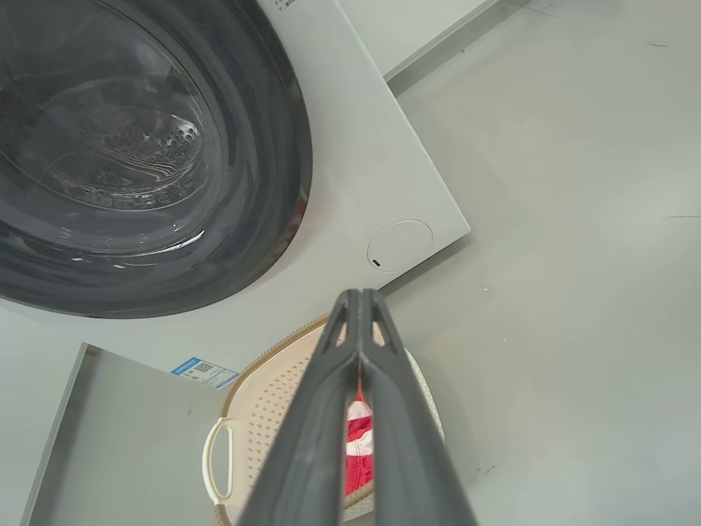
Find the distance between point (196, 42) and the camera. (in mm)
That's 357 millimetres.
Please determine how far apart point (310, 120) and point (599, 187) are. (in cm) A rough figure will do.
Around 41 centimetres.
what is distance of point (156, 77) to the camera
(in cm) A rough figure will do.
The camera is 41 centimetres from point (156, 77).
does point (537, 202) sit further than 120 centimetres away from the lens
No.
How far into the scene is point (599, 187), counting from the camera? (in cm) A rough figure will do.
Looks like 50 centimetres.
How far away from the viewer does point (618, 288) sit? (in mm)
That's 404 millimetres.
